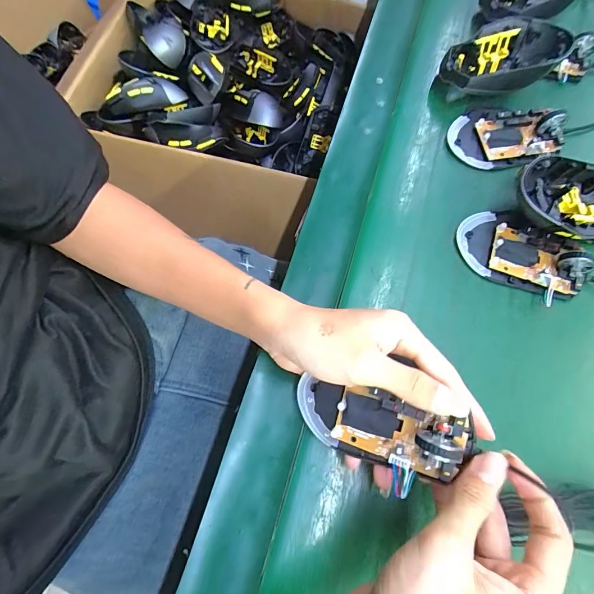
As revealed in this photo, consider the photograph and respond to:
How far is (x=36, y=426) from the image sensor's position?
0.844 ft

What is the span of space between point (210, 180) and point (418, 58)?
0.301m

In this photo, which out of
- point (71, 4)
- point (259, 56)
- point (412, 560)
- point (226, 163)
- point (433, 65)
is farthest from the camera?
point (71, 4)

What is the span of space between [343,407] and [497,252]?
19.5 centimetres

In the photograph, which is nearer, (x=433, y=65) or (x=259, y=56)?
(x=433, y=65)

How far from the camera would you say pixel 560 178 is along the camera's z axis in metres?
0.325

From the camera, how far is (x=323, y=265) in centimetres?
31.5

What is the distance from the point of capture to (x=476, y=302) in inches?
12.30

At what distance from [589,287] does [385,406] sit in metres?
0.224

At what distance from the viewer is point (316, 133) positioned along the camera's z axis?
52.5 cm

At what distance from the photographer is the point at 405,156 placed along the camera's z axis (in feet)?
1.150

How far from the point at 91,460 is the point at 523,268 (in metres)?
0.386

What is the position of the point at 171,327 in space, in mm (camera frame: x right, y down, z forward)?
(-120, 29, 348)

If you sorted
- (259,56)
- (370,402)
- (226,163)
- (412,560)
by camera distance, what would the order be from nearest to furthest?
(412,560) < (370,402) < (226,163) < (259,56)

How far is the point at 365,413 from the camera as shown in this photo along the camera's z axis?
0.241 m

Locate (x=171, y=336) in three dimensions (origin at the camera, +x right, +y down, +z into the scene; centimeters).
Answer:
(-11.9, 3.8, 34.6)

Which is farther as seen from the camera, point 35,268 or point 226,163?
point 226,163

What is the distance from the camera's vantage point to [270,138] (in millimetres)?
540

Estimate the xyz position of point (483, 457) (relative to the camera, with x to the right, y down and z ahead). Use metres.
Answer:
(0.107, 0.092, 0.209)

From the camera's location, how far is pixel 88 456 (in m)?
0.277

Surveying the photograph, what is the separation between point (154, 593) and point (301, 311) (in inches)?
13.03

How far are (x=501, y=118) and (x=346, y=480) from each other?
1.172ft

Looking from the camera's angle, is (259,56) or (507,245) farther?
(259,56)
